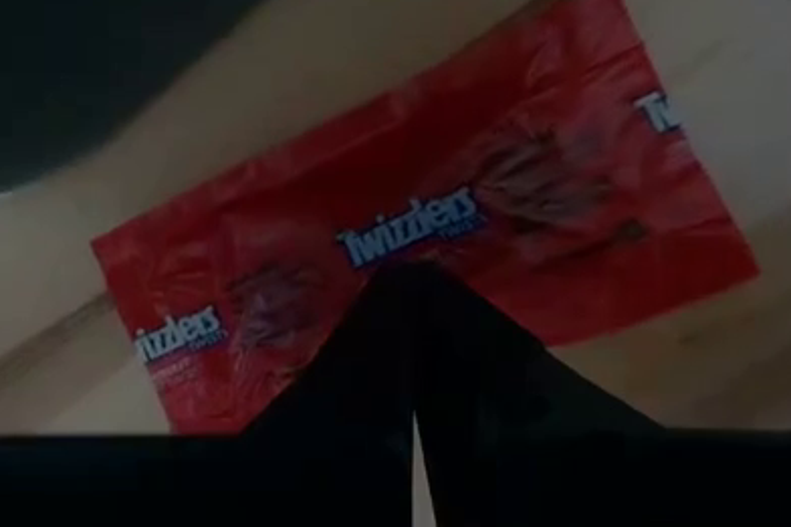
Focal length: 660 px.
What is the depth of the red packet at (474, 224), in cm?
12.7
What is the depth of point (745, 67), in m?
0.108
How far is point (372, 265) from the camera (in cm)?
12.3
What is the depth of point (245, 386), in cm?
13.1
